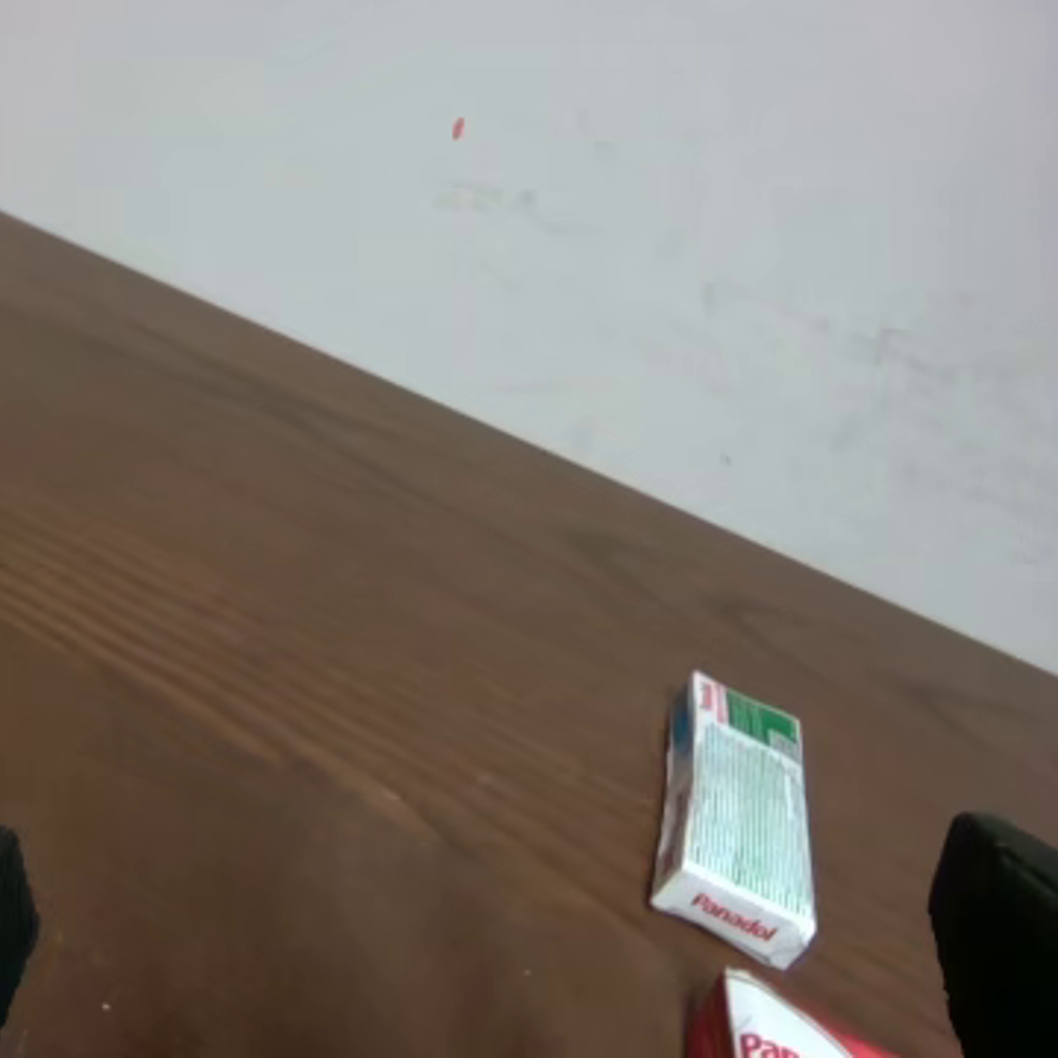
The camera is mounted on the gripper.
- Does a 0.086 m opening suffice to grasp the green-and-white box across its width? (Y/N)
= Y
